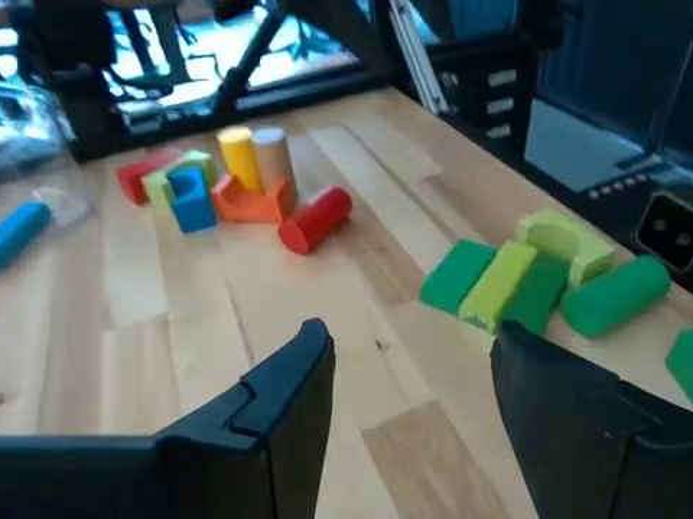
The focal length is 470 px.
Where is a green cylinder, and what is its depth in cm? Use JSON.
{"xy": [621, 293], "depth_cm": 27.3}
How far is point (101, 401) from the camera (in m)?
0.28
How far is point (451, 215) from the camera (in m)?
0.39
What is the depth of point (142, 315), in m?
0.33
